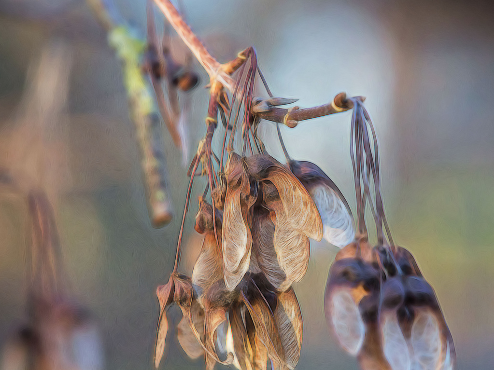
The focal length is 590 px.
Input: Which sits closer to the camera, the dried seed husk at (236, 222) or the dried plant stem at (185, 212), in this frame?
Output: the dried seed husk
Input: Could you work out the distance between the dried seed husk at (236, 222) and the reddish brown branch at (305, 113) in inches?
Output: approximately 1.1 inches
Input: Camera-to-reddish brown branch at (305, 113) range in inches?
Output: approximately 5.2 inches
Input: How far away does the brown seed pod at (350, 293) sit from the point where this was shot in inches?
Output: approximately 5.6 inches
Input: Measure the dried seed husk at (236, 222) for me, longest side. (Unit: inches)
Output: approximately 1.2 inches
